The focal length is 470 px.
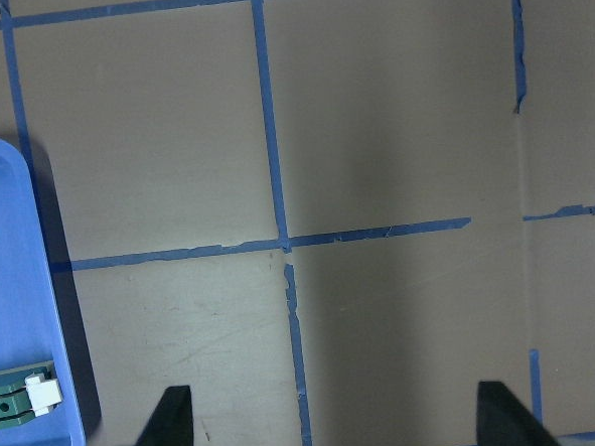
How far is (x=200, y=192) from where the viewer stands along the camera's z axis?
460mm

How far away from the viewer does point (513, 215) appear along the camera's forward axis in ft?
1.52

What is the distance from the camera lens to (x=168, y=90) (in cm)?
45.0

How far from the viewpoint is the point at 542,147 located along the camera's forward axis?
17.92 inches

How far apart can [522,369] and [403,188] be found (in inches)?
8.82

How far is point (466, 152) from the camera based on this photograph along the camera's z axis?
45.6 cm

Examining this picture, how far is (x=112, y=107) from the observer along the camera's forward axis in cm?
45.1

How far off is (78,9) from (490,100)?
40.3 cm

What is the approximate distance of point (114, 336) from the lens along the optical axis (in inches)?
18.67

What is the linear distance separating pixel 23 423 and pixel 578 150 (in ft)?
1.94

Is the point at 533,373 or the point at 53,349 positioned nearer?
the point at 53,349

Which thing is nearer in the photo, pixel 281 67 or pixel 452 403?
pixel 281 67

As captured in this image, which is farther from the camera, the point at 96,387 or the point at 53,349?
the point at 96,387

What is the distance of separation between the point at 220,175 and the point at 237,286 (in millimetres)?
112

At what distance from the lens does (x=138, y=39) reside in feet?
1.46

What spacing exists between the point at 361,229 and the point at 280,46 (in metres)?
0.19

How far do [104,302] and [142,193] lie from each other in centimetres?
11.8

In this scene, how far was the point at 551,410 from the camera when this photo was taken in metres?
0.48

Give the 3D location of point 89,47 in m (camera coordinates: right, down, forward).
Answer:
(-0.199, -0.168, 0.445)

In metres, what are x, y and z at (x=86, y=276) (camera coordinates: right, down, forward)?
(-0.213, 0.054, 0.468)

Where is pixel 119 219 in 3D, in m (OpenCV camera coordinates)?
(-0.177, -0.003, 0.462)
